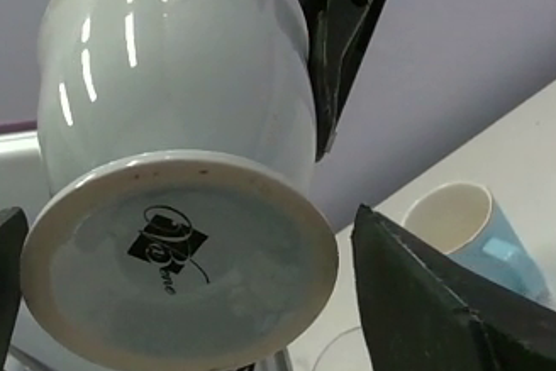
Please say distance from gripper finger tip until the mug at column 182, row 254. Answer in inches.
0.4 in
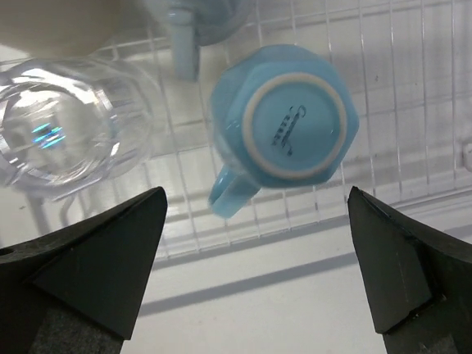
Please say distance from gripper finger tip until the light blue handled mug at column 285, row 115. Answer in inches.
1.6 in
